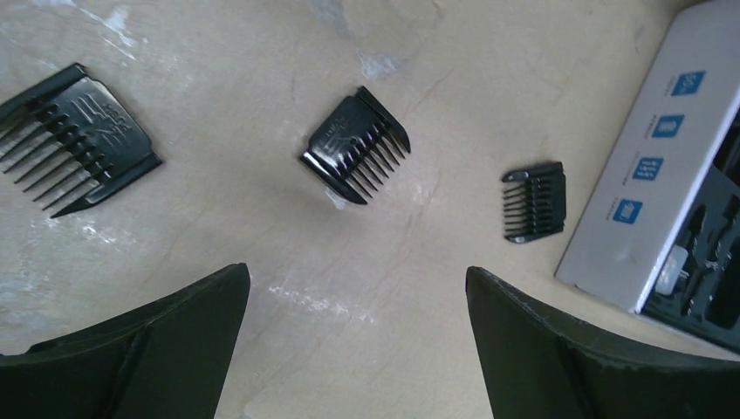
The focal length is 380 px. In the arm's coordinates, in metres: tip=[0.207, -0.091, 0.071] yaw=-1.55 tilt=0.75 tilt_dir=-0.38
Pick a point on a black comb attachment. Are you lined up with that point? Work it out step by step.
Black comb attachment: pixel (358, 143)
Going straight down, the gripper lands at: (321, 238)
Gap right in the picture ~ 0.017 m
Gap up in the picture ~ 0.052 m
Picture right, in the arm's axes = (cos(yaw), sin(yaw)) = (cos(-1.55), sin(-1.55)) = (0.021, -1.000)
Picture up, in the arm's axes = (-sin(yaw), cos(yaw)) = (1.000, 0.021)
Move = gap right * picture right + gap up * picture up = 0.017 * (0.021, -1.000) + 0.052 * (1.000, 0.021) = (0.052, -0.016) m
New position = tip + move = (0.207, -0.091) + (0.052, -0.016) = (0.259, -0.107) m
Distance to move = sqrt(0.052**2 + (-0.016)**2) = 0.054 m
Lined up (within 0.02 m)? 0.054 >= 0.02, so no
